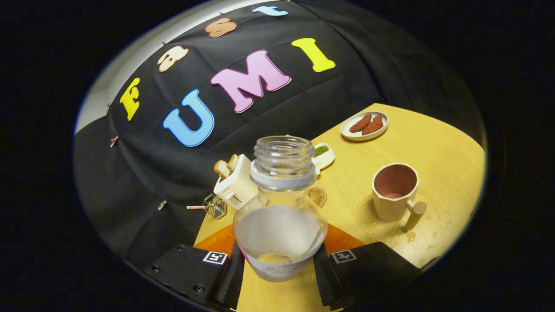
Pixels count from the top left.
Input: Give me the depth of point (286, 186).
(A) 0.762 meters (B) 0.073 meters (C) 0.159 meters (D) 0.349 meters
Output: (B) 0.073 meters
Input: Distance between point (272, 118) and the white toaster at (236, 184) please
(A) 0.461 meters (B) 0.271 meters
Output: (A) 0.461 meters
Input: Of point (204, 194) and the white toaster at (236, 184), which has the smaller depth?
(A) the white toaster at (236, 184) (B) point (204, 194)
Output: (A) the white toaster at (236, 184)
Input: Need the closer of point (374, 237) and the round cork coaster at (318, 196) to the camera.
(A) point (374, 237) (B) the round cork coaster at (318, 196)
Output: (A) point (374, 237)
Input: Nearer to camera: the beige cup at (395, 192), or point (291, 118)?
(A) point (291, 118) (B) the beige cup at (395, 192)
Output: (B) the beige cup at (395, 192)
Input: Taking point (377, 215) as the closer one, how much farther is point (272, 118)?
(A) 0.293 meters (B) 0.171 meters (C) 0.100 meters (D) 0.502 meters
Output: (D) 0.502 meters
